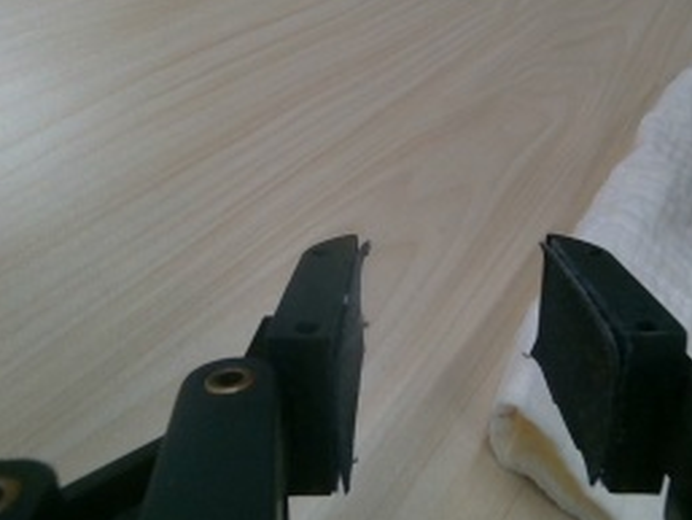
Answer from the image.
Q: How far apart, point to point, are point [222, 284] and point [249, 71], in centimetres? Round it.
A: Estimated: 12cm.
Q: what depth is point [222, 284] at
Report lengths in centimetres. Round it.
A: Roughly 19cm from the viewpoint.
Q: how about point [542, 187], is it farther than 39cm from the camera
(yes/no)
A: No.
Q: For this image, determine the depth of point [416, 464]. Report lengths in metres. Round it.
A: 0.16m from the camera.
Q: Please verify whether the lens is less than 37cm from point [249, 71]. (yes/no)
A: Yes.
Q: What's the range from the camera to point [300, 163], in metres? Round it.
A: That's 0.23m.
